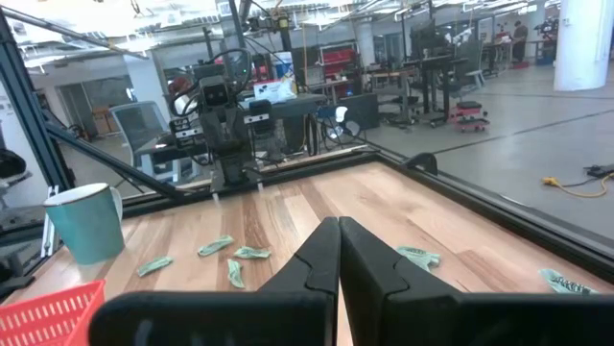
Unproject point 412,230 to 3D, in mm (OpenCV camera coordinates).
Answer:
(154, 81, 457)

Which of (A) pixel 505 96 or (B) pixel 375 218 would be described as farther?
(A) pixel 505 96

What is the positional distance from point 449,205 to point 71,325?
542 millimetres

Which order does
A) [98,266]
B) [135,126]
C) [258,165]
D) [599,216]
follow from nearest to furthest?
[98,266] → [258,165] → [599,216] → [135,126]

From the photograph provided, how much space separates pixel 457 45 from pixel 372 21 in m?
0.958

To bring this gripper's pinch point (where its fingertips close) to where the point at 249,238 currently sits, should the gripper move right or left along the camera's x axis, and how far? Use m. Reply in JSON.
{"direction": "left", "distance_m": 0.105}

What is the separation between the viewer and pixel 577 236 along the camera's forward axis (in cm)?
36.6

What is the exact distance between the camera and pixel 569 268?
333 millimetres

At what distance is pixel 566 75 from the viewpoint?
10.257 ft

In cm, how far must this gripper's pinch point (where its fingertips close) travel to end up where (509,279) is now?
32.1

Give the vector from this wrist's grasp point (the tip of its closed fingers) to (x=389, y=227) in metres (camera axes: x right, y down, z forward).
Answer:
(0.115, 0.061, 0.367)

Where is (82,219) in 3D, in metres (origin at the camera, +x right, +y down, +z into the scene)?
(-0.368, 0.072, 0.503)

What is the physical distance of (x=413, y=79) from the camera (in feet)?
11.461

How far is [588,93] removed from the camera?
3164mm

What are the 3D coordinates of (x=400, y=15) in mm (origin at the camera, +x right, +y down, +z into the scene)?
(992, -1694, 3288)

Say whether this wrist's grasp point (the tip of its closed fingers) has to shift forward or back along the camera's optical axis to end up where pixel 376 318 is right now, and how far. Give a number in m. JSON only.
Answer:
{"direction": "back", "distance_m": 0.044}

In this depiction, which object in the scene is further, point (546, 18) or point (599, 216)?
point (546, 18)

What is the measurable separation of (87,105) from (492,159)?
3883 mm

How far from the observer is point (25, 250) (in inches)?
24.16

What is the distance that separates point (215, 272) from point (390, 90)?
11.064ft

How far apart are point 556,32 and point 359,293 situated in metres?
4.190

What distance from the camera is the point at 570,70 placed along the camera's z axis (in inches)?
121.85

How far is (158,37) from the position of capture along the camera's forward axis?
3088mm

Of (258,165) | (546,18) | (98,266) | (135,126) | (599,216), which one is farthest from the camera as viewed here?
(546,18)

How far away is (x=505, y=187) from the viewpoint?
7.718ft

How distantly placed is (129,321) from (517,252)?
1.444 ft

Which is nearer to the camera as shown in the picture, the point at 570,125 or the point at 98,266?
the point at 98,266
